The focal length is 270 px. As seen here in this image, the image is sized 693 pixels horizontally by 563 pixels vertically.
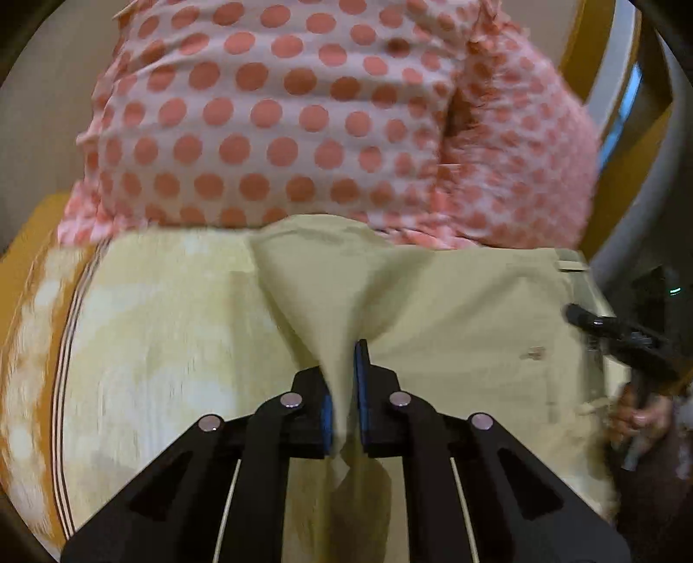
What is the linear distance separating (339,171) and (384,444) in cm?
26.0

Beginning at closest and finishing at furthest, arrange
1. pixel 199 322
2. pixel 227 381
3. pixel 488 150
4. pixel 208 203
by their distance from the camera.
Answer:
pixel 227 381, pixel 199 322, pixel 208 203, pixel 488 150

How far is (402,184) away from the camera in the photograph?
300 millimetres

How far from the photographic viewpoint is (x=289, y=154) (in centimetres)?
23.8

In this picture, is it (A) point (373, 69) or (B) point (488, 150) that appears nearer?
(A) point (373, 69)

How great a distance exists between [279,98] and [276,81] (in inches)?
0.75

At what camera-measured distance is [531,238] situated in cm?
36.6

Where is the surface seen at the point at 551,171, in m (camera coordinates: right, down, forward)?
(0.333, -0.183, 0.305)

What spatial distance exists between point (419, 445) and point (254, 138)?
0.266 m

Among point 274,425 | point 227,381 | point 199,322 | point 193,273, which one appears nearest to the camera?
point 274,425

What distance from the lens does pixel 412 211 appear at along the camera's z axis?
0.328m

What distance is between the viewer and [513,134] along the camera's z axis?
0.302 meters

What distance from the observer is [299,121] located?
22.4 cm

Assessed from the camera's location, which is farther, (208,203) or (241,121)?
(208,203)

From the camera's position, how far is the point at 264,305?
197 millimetres

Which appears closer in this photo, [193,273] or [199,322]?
[199,322]

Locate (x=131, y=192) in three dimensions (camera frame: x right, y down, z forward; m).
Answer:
(-0.237, -0.101, 0.208)

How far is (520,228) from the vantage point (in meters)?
0.356

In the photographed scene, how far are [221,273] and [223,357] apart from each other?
8.2 cm

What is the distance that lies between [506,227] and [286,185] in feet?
1.082

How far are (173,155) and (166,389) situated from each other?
214mm

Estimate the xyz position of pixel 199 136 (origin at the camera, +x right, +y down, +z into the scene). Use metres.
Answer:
(-0.142, -0.142, 0.198)

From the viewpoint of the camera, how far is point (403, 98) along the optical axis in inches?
9.63
